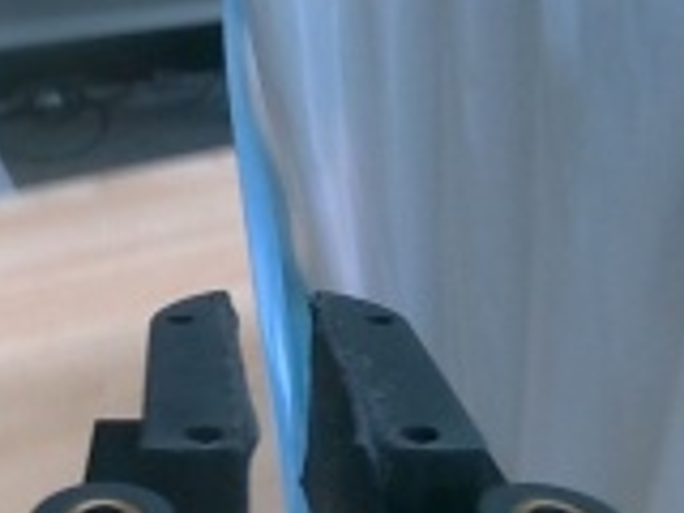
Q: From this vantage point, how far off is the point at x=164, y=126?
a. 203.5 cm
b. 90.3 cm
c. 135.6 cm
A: a
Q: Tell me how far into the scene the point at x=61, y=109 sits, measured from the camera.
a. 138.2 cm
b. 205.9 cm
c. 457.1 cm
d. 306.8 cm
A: b
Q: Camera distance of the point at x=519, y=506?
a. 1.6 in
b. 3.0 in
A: b
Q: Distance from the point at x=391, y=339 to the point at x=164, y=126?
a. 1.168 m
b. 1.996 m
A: b
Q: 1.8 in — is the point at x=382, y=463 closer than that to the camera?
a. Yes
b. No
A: b
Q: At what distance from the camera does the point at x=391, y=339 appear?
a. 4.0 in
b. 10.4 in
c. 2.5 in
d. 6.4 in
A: a
